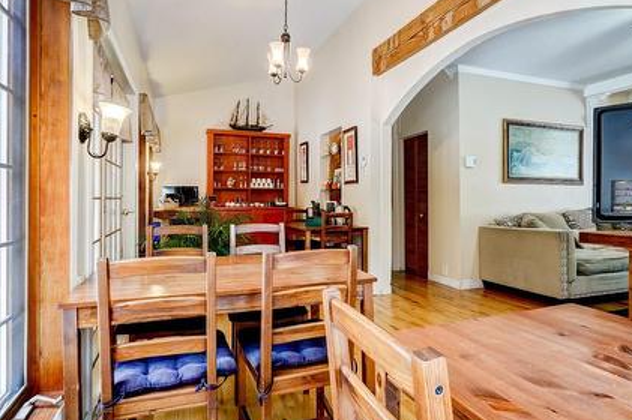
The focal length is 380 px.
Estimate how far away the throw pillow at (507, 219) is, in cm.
479.7
